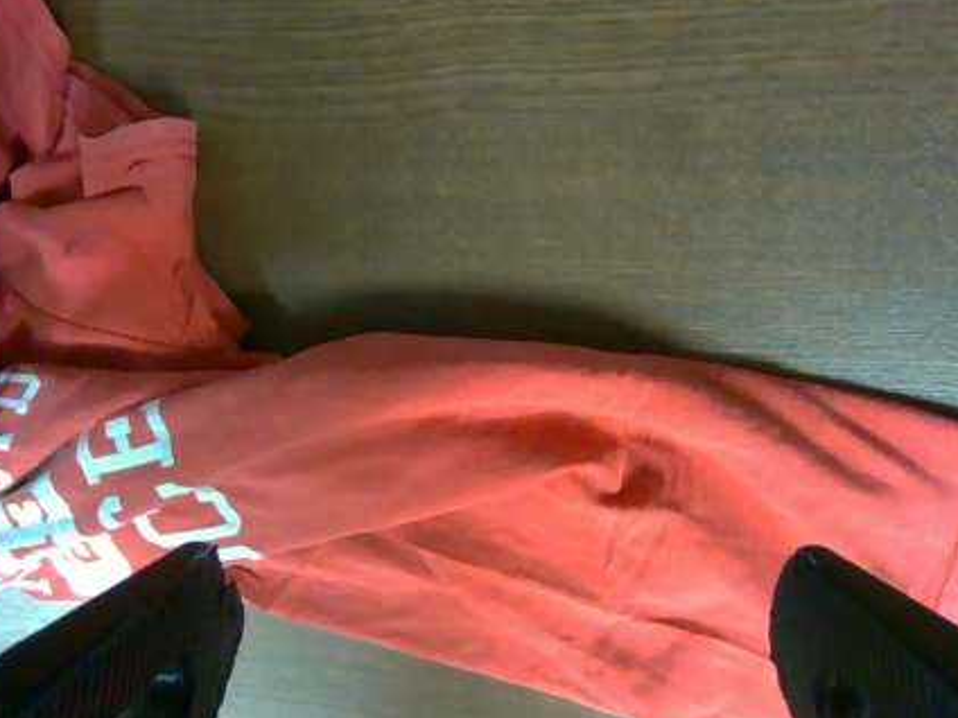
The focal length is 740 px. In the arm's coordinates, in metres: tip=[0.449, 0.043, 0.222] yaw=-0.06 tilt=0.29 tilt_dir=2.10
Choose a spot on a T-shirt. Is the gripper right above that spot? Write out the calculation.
T-shirt: at (520, 509)
Going straight down, the gripper lands at: (589, 376)
Gap right in the picture ≈ -0.030 m
Gap up in the picture ≈ -0.066 m
Picture right, in the arm's axes = (cos(yaw), sin(yaw)) = (cos(-0.06), sin(-0.06)) = (0.998, -0.060)
Picture up, in the arm's axes = (-sin(yaw), cos(yaw)) = (0.060, 0.998)
Move = gap right * picture right + gap up * picture up = -0.030 * (0.998, -0.060) + (-0.066) * (0.060, 0.998) = (-0.034, -0.064) m
Goal = tip + move = (0.449, 0.043) + (-0.034, -0.064) = (0.415, -0.021) m
Distance to move = sqrt((-0.034)^2 + (-0.064)^2) = 0.072 m
Lined up (within 0.02 m)? 0.072 >= 0.02, so no
